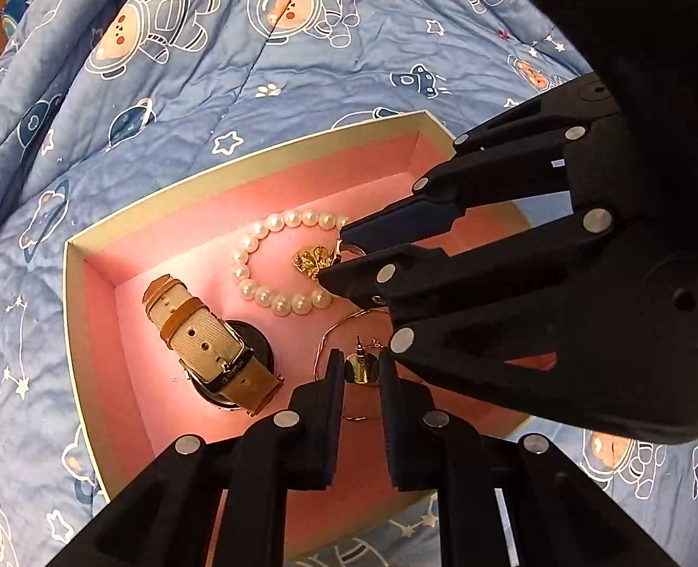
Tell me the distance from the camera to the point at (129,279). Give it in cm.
Roughly 15.1 centimetres
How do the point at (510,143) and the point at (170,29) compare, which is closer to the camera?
The point at (510,143)
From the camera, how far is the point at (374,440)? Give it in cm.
Roughly 13.0 centimetres
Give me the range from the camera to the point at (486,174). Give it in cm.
Roughly 10.0 centimetres
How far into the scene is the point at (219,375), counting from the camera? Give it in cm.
Roughly 8.8 centimetres
